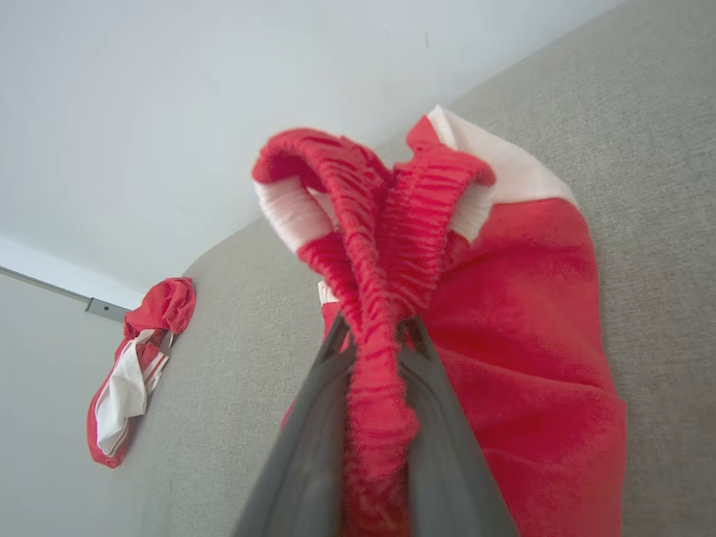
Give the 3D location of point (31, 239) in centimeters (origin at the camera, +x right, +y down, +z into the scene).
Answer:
(-85.1, -7.6, 101.5)

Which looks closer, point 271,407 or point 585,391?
point 585,391

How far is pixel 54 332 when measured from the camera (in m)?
1.046

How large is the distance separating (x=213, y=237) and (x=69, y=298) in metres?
0.570

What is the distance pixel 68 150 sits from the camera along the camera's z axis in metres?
0.710

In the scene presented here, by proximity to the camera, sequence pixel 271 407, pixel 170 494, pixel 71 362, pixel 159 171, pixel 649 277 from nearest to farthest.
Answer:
pixel 649 277 < pixel 271 407 < pixel 170 494 < pixel 159 171 < pixel 71 362

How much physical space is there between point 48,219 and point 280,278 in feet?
2.801

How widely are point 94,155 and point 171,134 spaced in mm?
190

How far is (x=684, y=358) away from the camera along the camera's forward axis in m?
0.126

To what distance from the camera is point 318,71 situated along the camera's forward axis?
0.497 meters

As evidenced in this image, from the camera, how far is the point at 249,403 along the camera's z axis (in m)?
0.320

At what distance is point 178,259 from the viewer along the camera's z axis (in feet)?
3.220

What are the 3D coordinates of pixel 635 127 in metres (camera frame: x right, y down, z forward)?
(0.149, -0.076, 0.185)

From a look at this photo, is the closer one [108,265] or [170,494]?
[170,494]

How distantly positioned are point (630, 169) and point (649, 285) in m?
0.066

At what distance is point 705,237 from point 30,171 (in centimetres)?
103.8

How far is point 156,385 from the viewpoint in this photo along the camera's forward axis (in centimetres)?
50.9

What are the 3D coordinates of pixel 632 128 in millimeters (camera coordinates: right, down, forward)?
(148, -76, 185)

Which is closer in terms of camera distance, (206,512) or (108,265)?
(206,512)

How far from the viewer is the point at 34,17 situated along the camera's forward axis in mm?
511

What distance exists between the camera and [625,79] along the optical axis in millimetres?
204

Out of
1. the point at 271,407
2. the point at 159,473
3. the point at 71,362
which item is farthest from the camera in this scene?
the point at 71,362

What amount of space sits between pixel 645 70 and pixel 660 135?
2.15 inches
